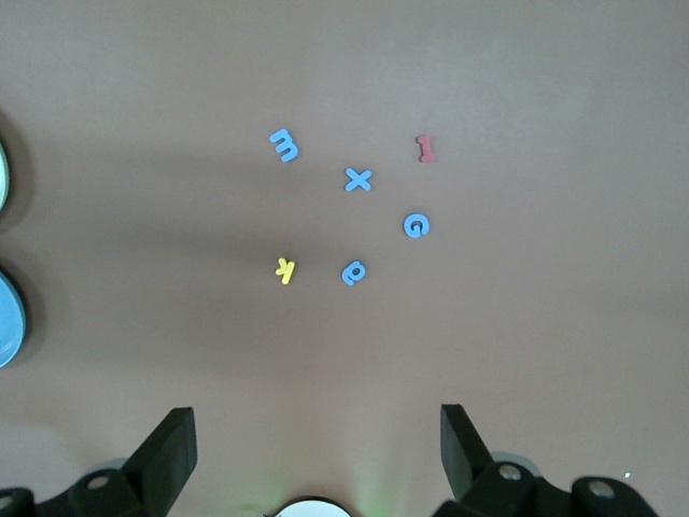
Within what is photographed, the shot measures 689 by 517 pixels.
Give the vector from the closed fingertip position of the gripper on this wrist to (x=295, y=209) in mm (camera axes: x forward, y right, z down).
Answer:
(384, -57, -126)

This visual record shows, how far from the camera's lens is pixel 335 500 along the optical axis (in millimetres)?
694

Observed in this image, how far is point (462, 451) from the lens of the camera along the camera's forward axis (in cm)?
12.0

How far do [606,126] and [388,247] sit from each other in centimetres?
30.4

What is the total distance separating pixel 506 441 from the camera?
64.5 cm

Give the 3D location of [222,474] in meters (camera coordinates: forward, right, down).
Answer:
(0.687, -0.207, 0.356)

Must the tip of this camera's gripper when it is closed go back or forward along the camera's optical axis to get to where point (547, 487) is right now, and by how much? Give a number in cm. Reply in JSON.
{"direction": "back", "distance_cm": 5.9}

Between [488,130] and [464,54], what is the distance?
9.3 cm

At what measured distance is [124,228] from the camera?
56.5cm

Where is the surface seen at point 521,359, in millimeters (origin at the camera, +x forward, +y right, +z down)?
(601, 253, 143)

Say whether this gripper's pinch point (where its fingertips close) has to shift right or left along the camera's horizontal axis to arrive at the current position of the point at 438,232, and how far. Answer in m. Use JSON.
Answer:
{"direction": "right", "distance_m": 0.131}

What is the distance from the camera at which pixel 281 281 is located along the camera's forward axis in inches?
22.80

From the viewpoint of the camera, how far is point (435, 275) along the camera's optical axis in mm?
567

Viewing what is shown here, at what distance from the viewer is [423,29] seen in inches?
18.82

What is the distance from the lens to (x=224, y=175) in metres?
0.537

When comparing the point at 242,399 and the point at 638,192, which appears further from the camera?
the point at 242,399

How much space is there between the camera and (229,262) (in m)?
0.573

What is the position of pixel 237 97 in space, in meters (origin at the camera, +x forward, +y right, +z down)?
(0.508, -0.134, -0.199)

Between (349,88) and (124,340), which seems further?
(124,340)

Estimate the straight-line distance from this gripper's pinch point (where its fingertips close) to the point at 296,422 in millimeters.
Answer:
528

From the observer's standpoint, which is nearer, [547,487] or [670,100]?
[547,487]

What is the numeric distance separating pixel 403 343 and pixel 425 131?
291 mm

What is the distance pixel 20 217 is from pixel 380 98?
20.10 inches

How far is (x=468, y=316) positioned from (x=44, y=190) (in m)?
0.602

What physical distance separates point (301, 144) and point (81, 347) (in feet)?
1.491

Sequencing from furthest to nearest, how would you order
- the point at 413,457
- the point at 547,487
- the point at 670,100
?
the point at 413,457
the point at 670,100
the point at 547,487

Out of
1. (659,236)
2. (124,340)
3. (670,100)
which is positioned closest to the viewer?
(670,100)
